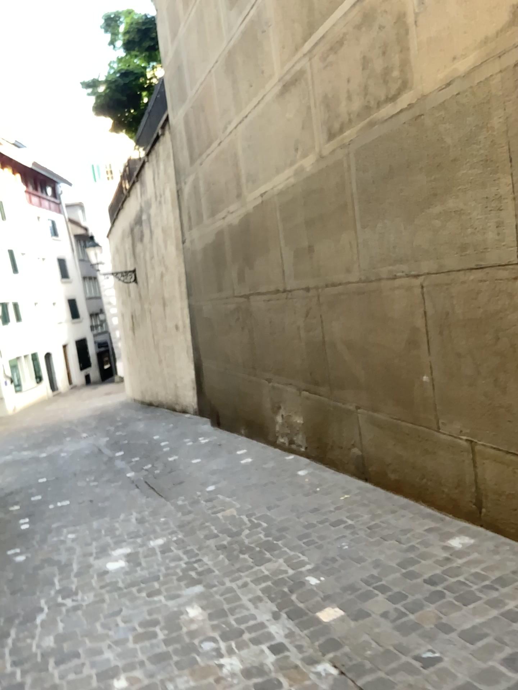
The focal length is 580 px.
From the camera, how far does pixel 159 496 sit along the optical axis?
4.91 m

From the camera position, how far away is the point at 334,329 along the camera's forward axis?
14.4 ft

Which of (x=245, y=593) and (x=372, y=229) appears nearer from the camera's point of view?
(x=245, y=593)

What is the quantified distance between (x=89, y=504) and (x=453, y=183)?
12.7 feet

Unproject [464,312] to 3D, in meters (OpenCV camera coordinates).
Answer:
(1.05, -0.13, 2.97)

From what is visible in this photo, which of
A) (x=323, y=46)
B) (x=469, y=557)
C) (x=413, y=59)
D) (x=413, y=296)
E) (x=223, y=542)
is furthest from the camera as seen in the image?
(x=323, y=46)

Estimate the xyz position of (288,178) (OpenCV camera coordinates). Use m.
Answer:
(0.25, -1.31, 4.75)

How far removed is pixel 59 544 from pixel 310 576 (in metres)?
1.99

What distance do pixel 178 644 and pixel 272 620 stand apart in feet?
1.37

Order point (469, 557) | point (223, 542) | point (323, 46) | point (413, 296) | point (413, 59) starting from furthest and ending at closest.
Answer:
point (323, 46) > point (223, 542) > point (413, 296) > point (413, 59) > point (469, 557)

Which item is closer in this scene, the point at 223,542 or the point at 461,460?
the point at 461,460

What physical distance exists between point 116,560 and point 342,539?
1.39 metres

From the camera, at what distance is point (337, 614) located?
2.50 m

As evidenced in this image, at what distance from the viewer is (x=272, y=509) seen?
160 inches

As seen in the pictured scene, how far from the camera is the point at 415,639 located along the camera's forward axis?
2221 millimetres

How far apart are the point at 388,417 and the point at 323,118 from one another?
211 centimetres

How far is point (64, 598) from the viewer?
3102 mm

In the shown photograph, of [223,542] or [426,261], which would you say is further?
[223,542]

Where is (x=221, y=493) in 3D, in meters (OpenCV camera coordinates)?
(-0.30, 1.26, 4.69)

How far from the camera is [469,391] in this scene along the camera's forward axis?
3023mm

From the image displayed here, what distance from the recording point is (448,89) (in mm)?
2814

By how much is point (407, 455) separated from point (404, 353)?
2.22ft

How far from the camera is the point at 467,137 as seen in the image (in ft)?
8.98
